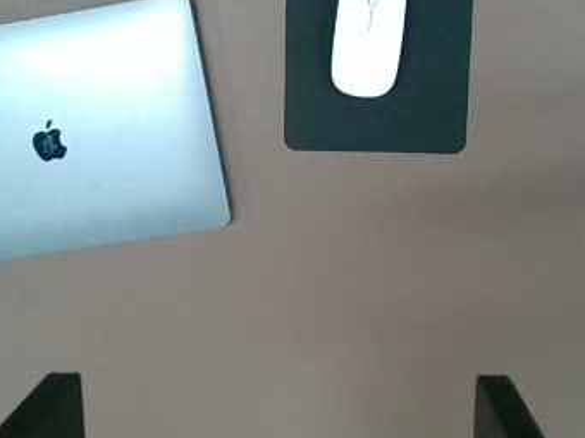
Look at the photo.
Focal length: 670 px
Measure the sideways offset of the white mouse from the jaws. (Unit: inches) Leave out the unit. Use signs: + is right.
2.1
Along the approach axis, how far is the white mouse ahead of the jaws? (Unit: inches) Leave out the unit.
16.4
Measure how far the white mouse sits above or below the gripper's centerline in the wrist view. (Unit: inches) Leave out the unit. Use signs: + is up.
5.6
